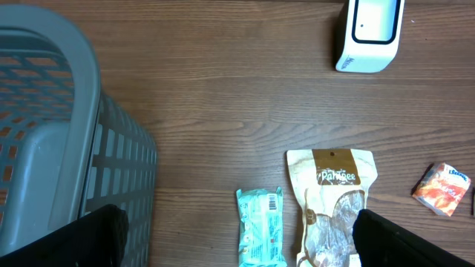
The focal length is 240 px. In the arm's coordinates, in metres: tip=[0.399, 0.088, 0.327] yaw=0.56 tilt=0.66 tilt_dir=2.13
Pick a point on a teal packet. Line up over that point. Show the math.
Teal packet: pixel (260, 202)
Where the gripper would land: (238, 192)
Error right in the picture ~ 0.035 m
Error up in the picture ~ -0.016 m
Picture right, in the arm's axes = (cos(yaw), sin(yaw)) = (cos(0.56), sin(0.56)) = (0.847, 0.531)
Picture up, in the arm's axes = (-sin(yaw), cos(yaw)) = (-0.531, 0.847)
Move = error right * picture right + error up * picture up = 0.035 * (0.847, 0.531) + (-0.016) * (-0.531, 0.847) = (0.038, 0.005) m
New position = tip + move = (0.399, 0.088) + (0.038, 0.005) = (0.437, 0.093) m
Length of the move = sqrt(0.038**2 + 0.005**2) = 0.038 m
Lined up before the move (within 0.02 m)? 0.038 >= 0.02, so no
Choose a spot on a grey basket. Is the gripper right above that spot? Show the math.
Grey basket: pixel (78, 151)
Where the gripper would land: (238, 192)
Error right in the picture ~ -0.087 m
Error up in the picture ~ 0.031 m
Picture right, in the arm's axes = (cos(yaw), sin(yaw)) = (cos(0.56), sin(0.56)) = (0.847, 0.531)
Picture up, in the arm's axes = (-sin(yaw), cos(yaw)) = (-0.531, 0.847)
Move = error right * picture right + error up * picture up = -0.087 * (0.847, 0.531) + 0.031 * (-0.531, 0.847) = (-0.090, -0.020) m
New position = tip + move = (0.399, 0.088) + (-0.090, -0.020) = (0.309, 0.068) m
Length of the move = sqrt((-0.090)**2 + (-0.020)**2) = 0.092 m
Lined up (within 0.02 m)? 0.092 >= 0.02, so no
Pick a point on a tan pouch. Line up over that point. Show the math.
Tan pouch: pixel (334, 173)
Where the gripper would land: (238, 192)
Error right in the picture ~ 0.155 m
Error up in the picture ~ 0.030 m
Picture right, in the arm's axes = (cos(yaw), sin(yaw)) = (cos(0.56), sin(0.56)) = (0.847, 0.531)
Picture up, in the arm's axes = (-sin(yaw), cos(yaw)) = (-0.531, 0.847)
Move = error right * picture right + error up * picture up = 0.155 * (0.847, 0.531) + 0.030 * (-0.531, 0.847) = (0.115, 0.108) m
New position = tip + move = (0.399, 0.088) + (0.115, 0.108) = (0.514, 0.196) m
Length of the move = sqrt(0.115**2 + 0.108**2) = 0.158 m
Lined up before the move (within 0.02 m)? 0.158 >= 0.02, so no
